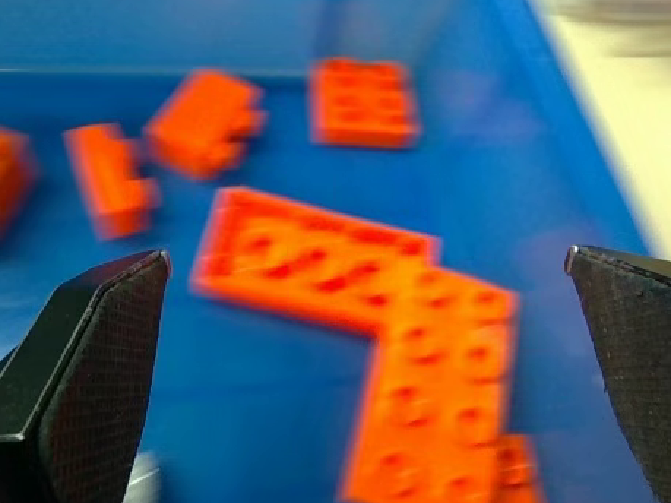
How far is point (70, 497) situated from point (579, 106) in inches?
5.64

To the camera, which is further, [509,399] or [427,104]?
[427,104]

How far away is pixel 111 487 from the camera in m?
0.070

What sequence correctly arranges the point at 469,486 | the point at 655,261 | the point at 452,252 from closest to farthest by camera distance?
the point at 655,261, the point at 469,486, the point at 452,252

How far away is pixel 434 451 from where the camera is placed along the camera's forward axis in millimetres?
141

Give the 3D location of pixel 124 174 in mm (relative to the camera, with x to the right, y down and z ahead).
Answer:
(-61, -22, 162)

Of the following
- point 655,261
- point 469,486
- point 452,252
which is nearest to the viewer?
point 655,261

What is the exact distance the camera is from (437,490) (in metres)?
0.137

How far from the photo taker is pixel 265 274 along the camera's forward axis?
16.1cm

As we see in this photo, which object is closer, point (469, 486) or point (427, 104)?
point (469, 486)

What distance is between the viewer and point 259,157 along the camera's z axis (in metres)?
0.193

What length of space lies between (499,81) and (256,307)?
94 mm

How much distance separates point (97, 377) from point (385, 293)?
107mm

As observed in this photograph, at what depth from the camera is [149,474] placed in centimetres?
13.6

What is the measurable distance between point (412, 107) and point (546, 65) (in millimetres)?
61

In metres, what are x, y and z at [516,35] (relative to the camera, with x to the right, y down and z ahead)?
(0.050, -0.060, 0.162)

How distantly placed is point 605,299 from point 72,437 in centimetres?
8.1

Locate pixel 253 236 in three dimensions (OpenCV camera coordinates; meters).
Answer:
(-0.024, -0.005, 0.165)

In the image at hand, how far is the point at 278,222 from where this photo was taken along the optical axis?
0.169 m

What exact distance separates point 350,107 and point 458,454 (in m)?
0.120

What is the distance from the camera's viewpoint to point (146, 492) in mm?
134

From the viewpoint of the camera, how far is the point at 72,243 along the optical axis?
0.161 meters

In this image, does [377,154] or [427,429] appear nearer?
[427,429]
